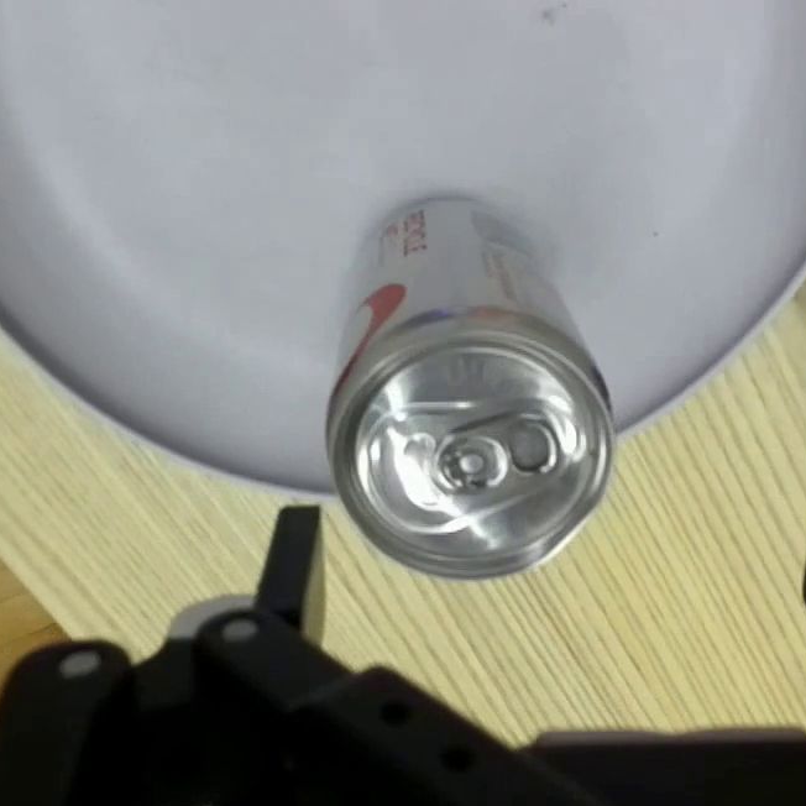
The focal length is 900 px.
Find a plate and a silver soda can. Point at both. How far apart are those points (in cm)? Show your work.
Plate: at (160, 152), depth: about 24.7 cm
Silver soda can: at (467, 406), depth: about 16.7 cm
Difference in the image plane: about 10.6 cm
Depth difference = 24.7 - 16.7 = 8.0 cm
Total distance = sqrt(difference in the image plane^2 + depth difference^2) = sqrt(10.6^2 + 8.0^2) = 13.3 cm
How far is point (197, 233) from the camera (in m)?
0.26
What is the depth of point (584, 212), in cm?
25.5
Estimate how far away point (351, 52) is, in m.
0.24
